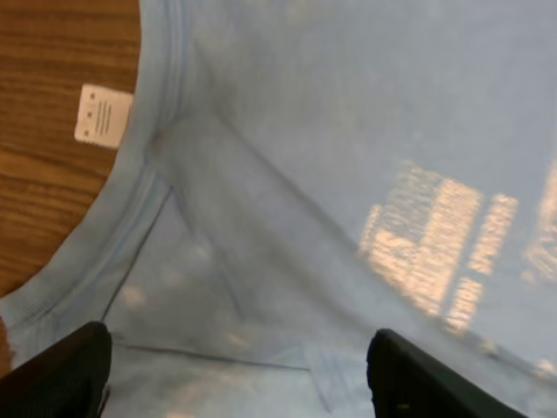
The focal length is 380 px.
[request] Pick the white label as your reference: is the blue cloth @ (359, 187) to the left or to the right in the frame?
A: right
B: left
[reply] A: right
[request] Would the fingertips end up beyond the white label if the gripper moved forward exactly 66 mm?
A: No
B: Yes
[reply] A: No
[request] Up or down in the image: which way must the blue cloth @ (359, 187) move to reach the white label?
A: down
B: up
[reply] B: up
[request] Is 200 mm of forward travel too little to carry the fingertips to the point where they line up with the blue cloth @ (359, 187)?
A: No
B: Yes
[reply] A: No
